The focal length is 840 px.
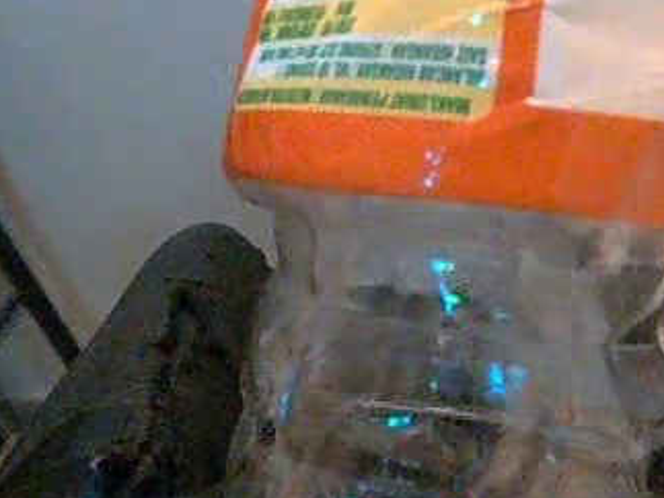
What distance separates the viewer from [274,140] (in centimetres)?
6.8

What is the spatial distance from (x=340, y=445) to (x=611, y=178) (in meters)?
0.031

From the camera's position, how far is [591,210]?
60 millimetres

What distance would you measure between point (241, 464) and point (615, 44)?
0.046m

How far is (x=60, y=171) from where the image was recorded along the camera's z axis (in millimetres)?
821

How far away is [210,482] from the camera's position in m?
0.071

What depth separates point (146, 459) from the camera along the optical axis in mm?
64

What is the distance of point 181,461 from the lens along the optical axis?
67 mm

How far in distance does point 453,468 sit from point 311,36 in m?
0.037

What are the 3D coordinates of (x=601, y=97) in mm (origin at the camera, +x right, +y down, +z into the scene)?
(20, -11, 59)

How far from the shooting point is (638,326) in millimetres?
66

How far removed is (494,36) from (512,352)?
2.5cm

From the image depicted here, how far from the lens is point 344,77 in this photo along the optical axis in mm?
65

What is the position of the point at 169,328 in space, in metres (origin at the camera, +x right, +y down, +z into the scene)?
(-0.014, 0.007, 0.072)

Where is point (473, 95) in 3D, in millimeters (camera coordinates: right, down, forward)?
(10, -11, 59)

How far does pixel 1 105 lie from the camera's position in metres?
0.789
